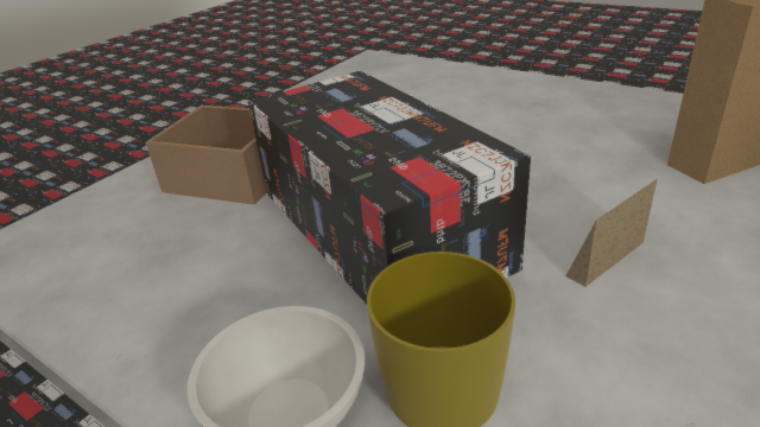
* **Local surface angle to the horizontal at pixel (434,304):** 85 degrees
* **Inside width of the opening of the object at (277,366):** 93mm
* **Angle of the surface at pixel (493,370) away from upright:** 4 degrees
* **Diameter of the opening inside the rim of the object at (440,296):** 78mm
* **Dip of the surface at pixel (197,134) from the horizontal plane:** 90 degrees
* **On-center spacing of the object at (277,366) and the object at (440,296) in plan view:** 97mm
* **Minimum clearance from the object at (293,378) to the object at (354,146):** 39mm
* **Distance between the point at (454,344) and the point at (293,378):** 109mm
